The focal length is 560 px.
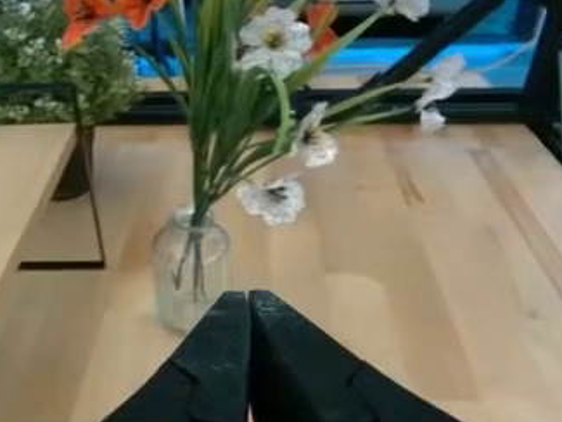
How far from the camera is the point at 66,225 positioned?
1.866 feet

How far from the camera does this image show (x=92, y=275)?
0.505 meters

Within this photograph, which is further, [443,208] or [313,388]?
[443,208]

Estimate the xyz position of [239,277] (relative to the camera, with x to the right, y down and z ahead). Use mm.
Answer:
(-40, 61, 516)

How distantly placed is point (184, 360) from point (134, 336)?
15.61 inches

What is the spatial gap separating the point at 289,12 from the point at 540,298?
0.357 metres

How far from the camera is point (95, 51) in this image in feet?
1.722

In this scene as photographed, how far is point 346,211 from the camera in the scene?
0.613m

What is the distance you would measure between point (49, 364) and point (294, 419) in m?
0.401

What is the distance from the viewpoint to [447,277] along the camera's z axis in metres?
0.535

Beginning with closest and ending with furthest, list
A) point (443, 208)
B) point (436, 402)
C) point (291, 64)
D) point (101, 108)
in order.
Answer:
point (291, 64), point (436, 402), point (101, 108), point (443, 208)

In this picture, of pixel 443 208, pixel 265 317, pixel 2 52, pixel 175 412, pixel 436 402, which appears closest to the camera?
pixel 175 412

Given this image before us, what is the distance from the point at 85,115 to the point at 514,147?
0.525 meters

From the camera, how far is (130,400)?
6.2 centimetres

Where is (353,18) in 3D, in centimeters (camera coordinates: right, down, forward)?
(12.4, -34.5, 104.3)

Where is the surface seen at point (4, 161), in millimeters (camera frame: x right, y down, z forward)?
(-198, -36, 373)

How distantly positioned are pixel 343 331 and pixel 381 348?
3.2cm

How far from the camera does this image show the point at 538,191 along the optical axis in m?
0.666

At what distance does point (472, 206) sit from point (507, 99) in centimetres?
25.9

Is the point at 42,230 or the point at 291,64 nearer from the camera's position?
the point at 291,64

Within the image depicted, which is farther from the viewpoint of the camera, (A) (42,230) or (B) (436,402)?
(A) (42,230)

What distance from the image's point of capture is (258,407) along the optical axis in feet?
0.293

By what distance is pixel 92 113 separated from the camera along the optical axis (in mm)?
541
